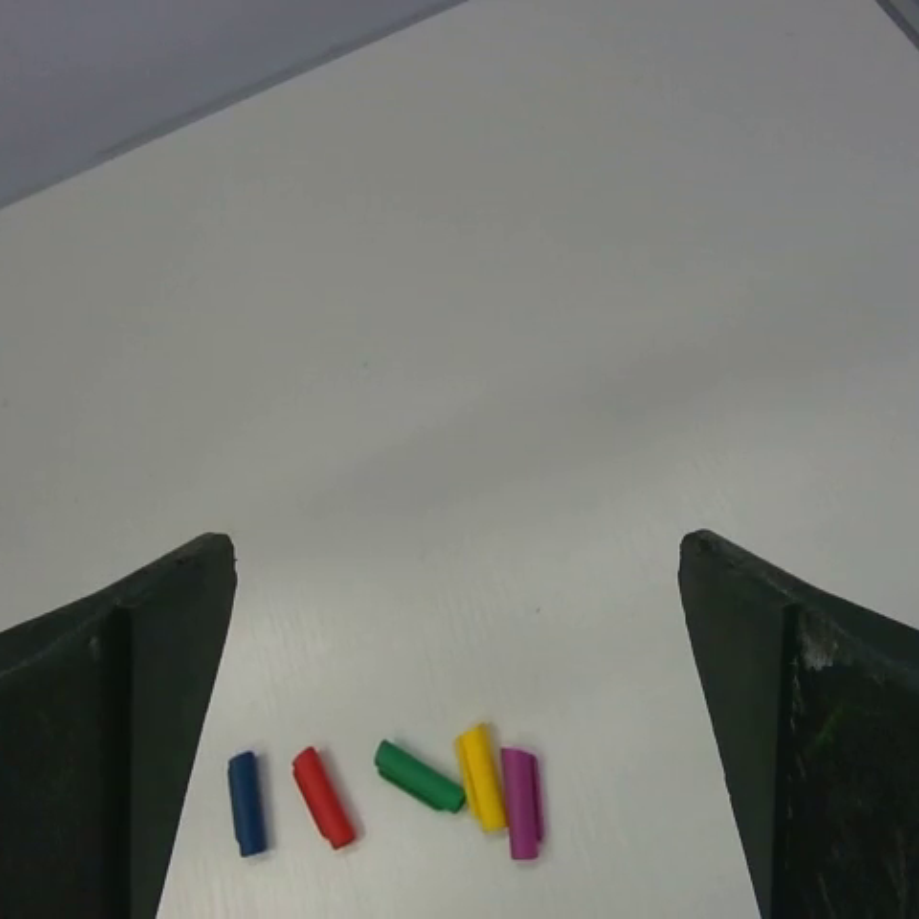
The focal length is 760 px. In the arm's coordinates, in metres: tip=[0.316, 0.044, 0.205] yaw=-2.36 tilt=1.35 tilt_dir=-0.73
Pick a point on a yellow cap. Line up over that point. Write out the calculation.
Yellow cap: at (481, 776)
Where the gripper would land: (576, 696)
Error right in the picture ≈ -0.040 m
Error up in the picture ≈ -0.031 m
Picture right, in the arm's axes = (cos(yaw), sin(yaw)) = (cos(-2.36), sin(-2.36)) = (-0.710, -0.704)
Picture up, in the arm's axes = (-sin(yaw), cos(yaw)) = (0.704, -0.710)
Move = error right × picture right + error up × picture up = -0.040 × (-0.710, -0.704) + (-0.031) × (0.704, -0.710) = (0.007, 0.050) m
New position = tip + move = (0.316, 0.044) + (0.007, 0.050) = (0.323, 0.094) m
Length of the move = √(0.007² + 0.050²) = 0.050 m
Lined up before the move (within 0.02 m)? 0.050 ≥ 0.02, so no
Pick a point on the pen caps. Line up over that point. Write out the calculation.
Pen caps: at (418, 776)
Where the gripper would land: (576, 696)
Error right in the picture ≈ -0.066 m
Error up in the picture ≈ -0.030 m
Picture right, in the arm's axes = (cos(yaw), sin(yaw)) = (cos(-2.36), sin(-2.36)) = (-0.710, -0.704)
Picture up, in the arm's axes = (-sin(yaw), cos(yaw)) = (0.704, -0.710)
Move = error right × picture right + error up × picture up = -0.066 × (-0.710, -0.704) + (-0.030) × (0.704, -0.710) = (0.026, 0.068) m
New position = tip + move = (0.316, 0.044) + (0.026, 0.068) = (0.342, 0.112) m
Length of the move = √(0.026² + 0.068²) = 0.073 m
Lined up before the move (within 0.02 m)? 0.073 ≥ 0.02, so no
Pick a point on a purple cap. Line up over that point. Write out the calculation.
Purple cap: at (523, 803)
Where the gripper would land: (576, 696)
Error right in the picture ≈ -0.022 m
Error up in the picture ≈ -0.041 m
Picture right, in the arm's axes = (cos(yaw), sin(yaw)) = (cos(-2.36), sin(-2.36)) = (-0.710, -0.704)
Picture up, in the arm's axes = (-sin(yaw), cos(yaw)) = (0.704, -0.710)
Move = error right × picture right + error up × picture up = -0.022 × (-0.710, -0.704) + (-0.041) × (0.704, -0.710) = (-0.013, 0.045) m
New position = tip + move = (0.316, 0.044) + (-0.013, 0.045) = (0.303, 0.089) m
Length of the move = √((-0.013)² + 0.045²) = 0.047 m
Lined up before the move (within 0.02 m)? 0.047 ≥ 0.02, so no
